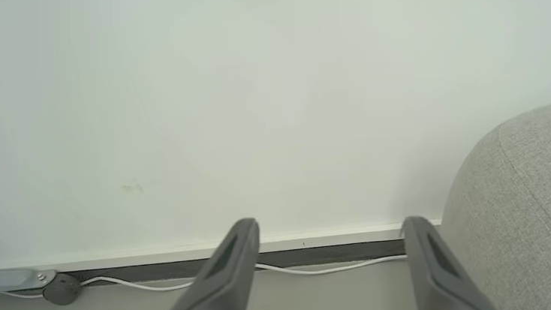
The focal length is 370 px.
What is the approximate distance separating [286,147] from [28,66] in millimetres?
332

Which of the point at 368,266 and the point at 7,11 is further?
the point at 368,266

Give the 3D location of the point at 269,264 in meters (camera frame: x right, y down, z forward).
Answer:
(-0.009, 0.182, 0.604)

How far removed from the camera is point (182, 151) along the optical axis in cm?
53.6

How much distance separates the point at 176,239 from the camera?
620mm

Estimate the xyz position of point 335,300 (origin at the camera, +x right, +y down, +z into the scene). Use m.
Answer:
(0.088, 0.215, 0.522)

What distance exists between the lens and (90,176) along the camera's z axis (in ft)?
1.89

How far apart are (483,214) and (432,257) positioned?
0.19 m

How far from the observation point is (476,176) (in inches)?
11.07

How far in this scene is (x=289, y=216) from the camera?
1.874 feet

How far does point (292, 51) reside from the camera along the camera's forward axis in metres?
0.45

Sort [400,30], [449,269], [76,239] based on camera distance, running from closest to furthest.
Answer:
[449,269] → [400,30] → [76,239]

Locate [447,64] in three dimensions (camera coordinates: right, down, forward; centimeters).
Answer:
(20.3, -10.7, 43.0)

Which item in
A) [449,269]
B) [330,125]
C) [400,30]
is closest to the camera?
[449,269]

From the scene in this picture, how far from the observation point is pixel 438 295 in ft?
0.26

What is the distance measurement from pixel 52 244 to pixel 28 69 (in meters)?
0.31

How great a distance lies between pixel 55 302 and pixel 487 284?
2.314 ft

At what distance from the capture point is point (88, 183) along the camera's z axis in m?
0.58

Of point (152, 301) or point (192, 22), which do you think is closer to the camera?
point (192, 22)

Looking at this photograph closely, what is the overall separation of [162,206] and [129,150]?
0.10 m

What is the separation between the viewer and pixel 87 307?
2.106 feet

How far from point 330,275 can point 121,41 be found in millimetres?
425
